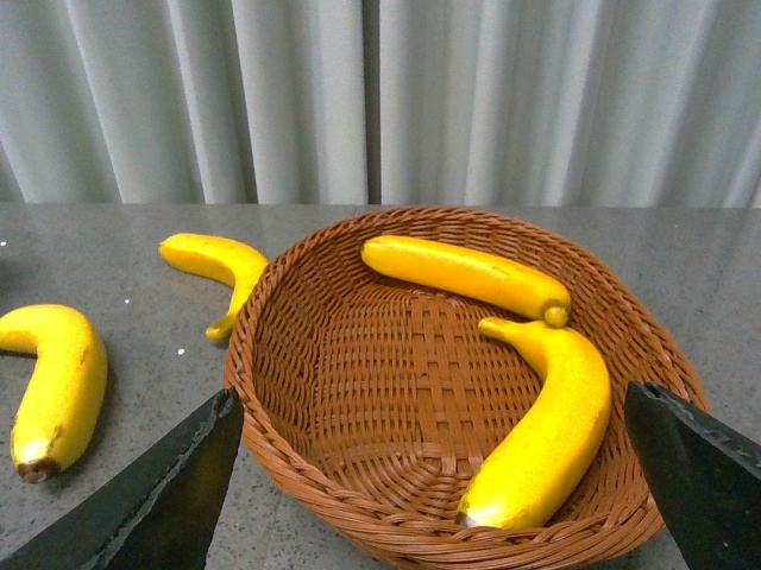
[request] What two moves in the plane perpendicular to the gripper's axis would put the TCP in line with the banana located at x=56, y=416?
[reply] Left 19.4 cm; down 12.7 cm
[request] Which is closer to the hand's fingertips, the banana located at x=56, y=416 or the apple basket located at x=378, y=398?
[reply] The apple basket
